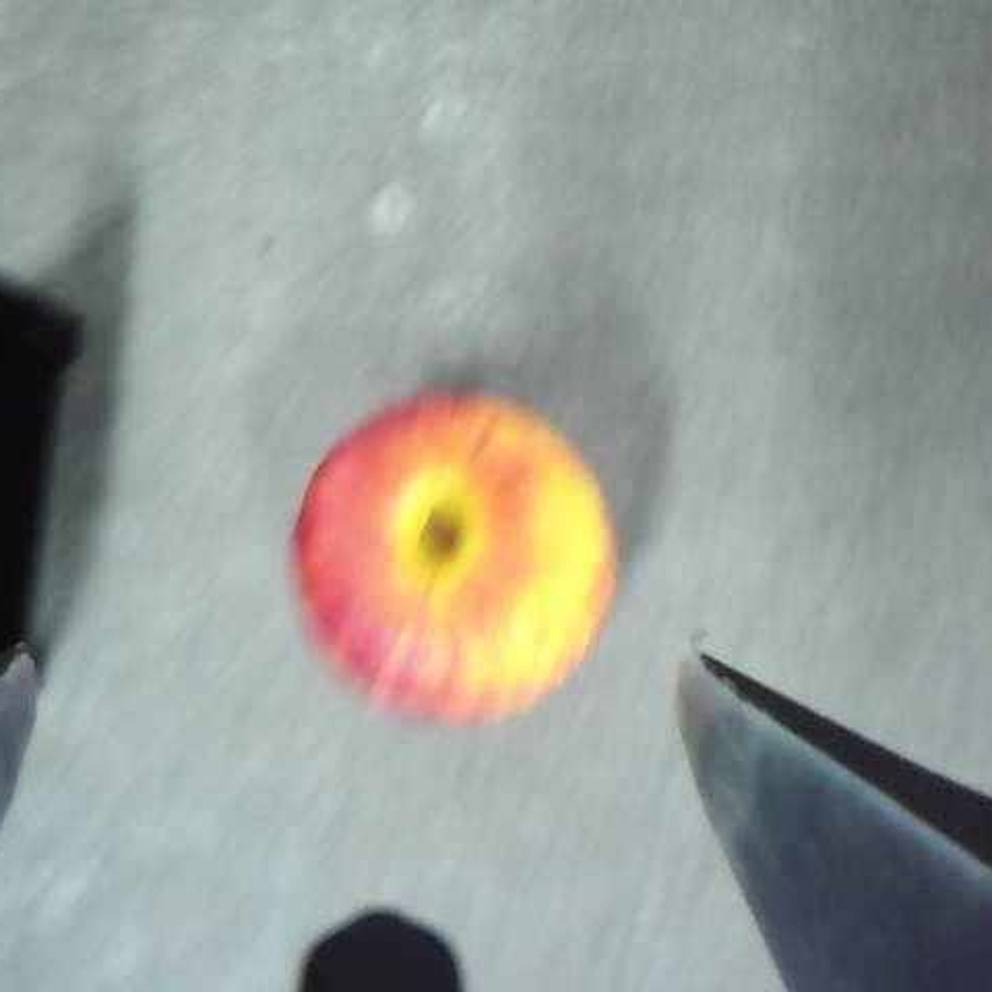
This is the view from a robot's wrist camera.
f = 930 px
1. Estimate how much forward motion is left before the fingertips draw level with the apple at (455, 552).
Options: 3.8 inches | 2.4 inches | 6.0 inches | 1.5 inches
2.4 inches
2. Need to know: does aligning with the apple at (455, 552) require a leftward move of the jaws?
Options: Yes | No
No
